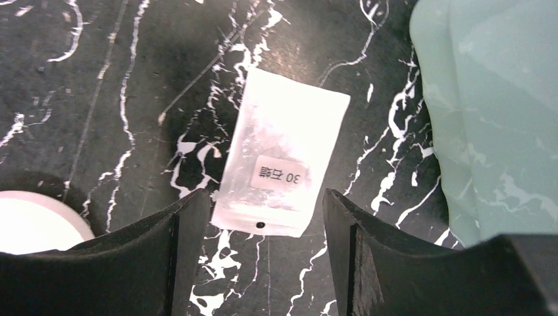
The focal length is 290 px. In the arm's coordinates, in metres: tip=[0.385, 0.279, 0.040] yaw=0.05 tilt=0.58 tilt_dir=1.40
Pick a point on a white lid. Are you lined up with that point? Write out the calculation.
White lid: pixel (43, 226)
Spot straight below the gripper: (260, 180)
Gap right in the image ≈ -0.114 m
Gap up in the image ≈ -0.014 m
Image right, in the arm's axes = (cos(yaw), sin(yaw)) = (cos(0.05), sin(0.05)) = (0.999, 0.050)
Image up, in the arm's axes = (-sin(yaw), cos(yaw)) = (-0.050, 0.999)
Move = gap right × image right + gap up × image up = -0.114 × (0.999, 0.050) + (-0.014) × (-0.050, 0.999) = (-0.113, -0.020) m
Goal = tip + move = (0.385, 0.279) + (-0.113, -0.020) = (0.272, 0.259) m
Distance to move = √((-0.113)² + (-0.020)²) = 0.115 m
Lined up (within 0.02 m)? 0.115 ≥ 0.02, so no
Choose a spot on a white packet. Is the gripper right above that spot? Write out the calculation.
White packet: pixel (291, 113)
Spot straight below the gripper: (260, 180)
Gap right in the image ≈ 0.019 m
Gap up in the image ≈ 0.039 m
Image right, in the arm's axes = (cos(yaw), sin(yaw)) = (cos(0.05), sin(0.05)) = (0.999, 0.050)
Image up, in the arm's axes = (-sin(yaw), cos(yaw)) = (-0.050, 0.999)
Move = gap right × image right + gap up × image up = 0.019 × (0.999, 0.050) + 0.039 × (-0.050, 0.999) = (0.017, 0.040) m
Goal = tip + move = (0.385, 0.279) + (0.017, 0.040) = (0.402, 0.319) m
Distance to move = √(0.017² + 0.040²) = 0.043 m
Lined up (within 0.02 m)? 0.043 ≥ 0.02, so no
